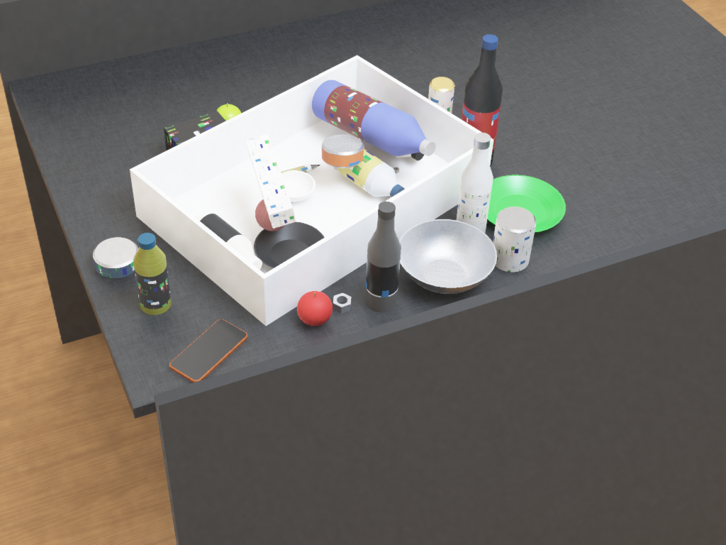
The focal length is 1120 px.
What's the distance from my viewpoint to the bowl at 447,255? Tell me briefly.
218 centimeters or so.
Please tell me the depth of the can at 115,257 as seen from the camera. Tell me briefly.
Roughly 210 centimeters from the viewpoint.
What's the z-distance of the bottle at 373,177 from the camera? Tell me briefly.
226 centimeters or so.
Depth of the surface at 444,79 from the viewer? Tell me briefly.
Close to 239 centimeters.
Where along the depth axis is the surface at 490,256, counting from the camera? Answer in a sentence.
It's roughly 213 centimeters from the lens.
